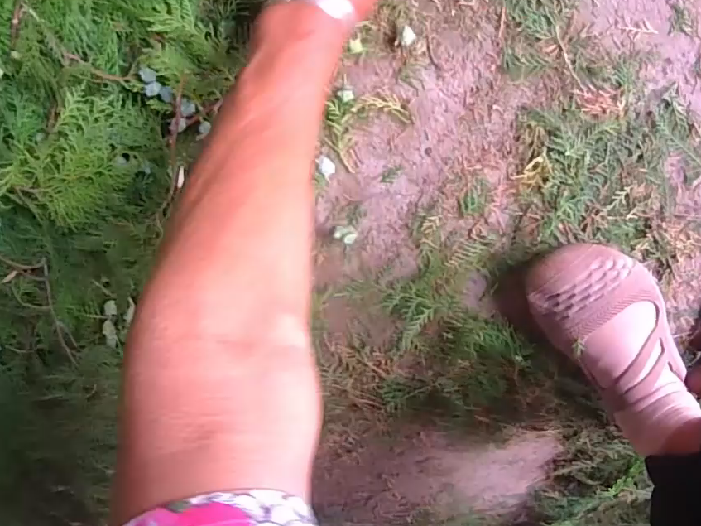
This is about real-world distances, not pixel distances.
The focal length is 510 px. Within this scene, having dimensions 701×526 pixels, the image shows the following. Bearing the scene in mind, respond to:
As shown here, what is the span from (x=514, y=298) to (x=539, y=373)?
8.6 centimetres

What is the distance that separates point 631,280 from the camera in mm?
357

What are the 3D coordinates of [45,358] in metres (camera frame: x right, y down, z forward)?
(-0.375, 0.133, 0.537)

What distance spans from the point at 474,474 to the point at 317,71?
454mm

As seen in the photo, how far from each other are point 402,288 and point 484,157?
12.9cm

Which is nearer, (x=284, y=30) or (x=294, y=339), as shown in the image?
(x=294, y=339)

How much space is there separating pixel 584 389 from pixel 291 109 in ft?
1.22

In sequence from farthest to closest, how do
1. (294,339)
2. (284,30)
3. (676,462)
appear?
(676,462) → (284,30) → (294,339)

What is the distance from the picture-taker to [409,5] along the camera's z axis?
33.2cm

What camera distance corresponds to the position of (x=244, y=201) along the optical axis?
0.697 feet

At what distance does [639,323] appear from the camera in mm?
358

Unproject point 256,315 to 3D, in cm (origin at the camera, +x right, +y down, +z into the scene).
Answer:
(-3.8, 2.2, 20.4)

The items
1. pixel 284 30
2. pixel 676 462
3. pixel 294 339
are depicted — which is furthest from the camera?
pixel 676 462

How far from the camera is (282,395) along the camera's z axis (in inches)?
7.72

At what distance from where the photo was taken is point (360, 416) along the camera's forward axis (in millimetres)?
504

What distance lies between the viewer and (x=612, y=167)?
351mm

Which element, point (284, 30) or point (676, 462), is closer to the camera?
point (284, 30)

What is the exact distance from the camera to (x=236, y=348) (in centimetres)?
18.9

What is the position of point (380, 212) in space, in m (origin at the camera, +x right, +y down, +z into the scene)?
(0.024, -0.040, 0.406)

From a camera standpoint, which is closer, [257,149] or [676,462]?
[257,149]

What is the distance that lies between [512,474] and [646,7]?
1.588 feet

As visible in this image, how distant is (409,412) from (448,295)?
0.13 metres

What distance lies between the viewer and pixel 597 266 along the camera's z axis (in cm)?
35.6
